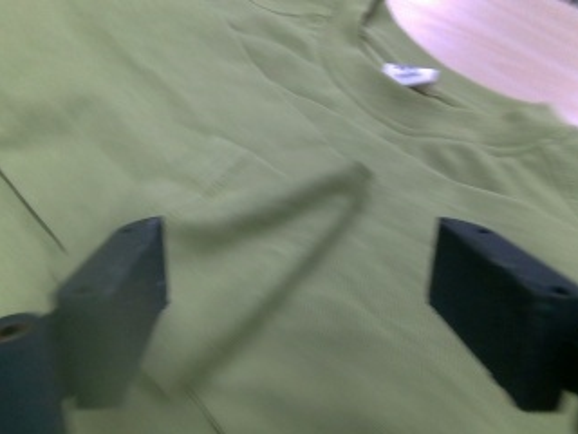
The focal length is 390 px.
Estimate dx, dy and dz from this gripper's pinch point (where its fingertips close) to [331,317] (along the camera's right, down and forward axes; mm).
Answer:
(14, 29, 29)

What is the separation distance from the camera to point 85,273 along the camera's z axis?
70mm

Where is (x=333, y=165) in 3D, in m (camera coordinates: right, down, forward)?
(0.020, -0.023, 0.179)

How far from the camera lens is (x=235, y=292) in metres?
0.139

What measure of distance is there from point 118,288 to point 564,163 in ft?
0.697

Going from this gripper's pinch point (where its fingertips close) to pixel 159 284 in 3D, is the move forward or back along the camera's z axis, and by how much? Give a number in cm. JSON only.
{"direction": "back", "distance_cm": 2.1}

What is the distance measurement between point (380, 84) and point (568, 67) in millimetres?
129

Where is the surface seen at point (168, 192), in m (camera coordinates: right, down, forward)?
(-0.049, -0.010, 0.158)

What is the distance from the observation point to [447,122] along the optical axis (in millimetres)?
203

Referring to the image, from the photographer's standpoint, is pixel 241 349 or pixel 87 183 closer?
pixel 241 349

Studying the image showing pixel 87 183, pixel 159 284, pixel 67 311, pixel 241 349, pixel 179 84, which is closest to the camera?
pixel 67 311

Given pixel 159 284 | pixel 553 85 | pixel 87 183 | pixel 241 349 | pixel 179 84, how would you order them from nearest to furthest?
pixel 159 284, pixel 241 349, pixel 87 183, pixel 179 84, pixel 553 85

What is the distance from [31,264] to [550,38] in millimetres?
319

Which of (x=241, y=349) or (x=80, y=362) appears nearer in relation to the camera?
(x=80, y=362)

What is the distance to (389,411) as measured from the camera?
5.04 inches

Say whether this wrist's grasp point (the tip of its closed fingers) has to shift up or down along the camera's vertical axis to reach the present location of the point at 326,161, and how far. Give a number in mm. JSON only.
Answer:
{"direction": "up", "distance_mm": 31}

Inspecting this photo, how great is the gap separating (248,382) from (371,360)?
4.2 centimetres

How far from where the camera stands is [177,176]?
163mm

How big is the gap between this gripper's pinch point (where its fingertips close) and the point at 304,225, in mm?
48

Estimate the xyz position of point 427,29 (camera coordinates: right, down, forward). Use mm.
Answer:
(86, -117, 250)

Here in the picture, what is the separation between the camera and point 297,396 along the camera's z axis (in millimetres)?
126

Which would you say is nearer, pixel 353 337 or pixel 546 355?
pixel 546 355

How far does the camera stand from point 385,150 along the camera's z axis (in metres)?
0.189

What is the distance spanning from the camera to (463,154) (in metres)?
0.192

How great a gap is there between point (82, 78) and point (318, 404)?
17.6cm

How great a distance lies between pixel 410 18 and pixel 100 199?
219 mm

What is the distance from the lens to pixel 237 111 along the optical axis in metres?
0.189
